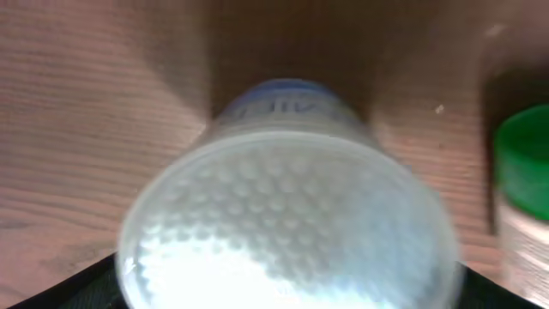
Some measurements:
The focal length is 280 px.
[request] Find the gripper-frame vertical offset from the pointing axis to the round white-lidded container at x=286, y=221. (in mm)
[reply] Up by 28 mm.
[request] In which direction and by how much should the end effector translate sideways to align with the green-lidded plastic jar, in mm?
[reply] Right by 96 mm.
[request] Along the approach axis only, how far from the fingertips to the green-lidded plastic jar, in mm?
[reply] 28 mm.
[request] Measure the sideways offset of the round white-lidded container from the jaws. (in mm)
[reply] Right by 3 mm.
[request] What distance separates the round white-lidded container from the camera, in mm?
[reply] 68 mm.
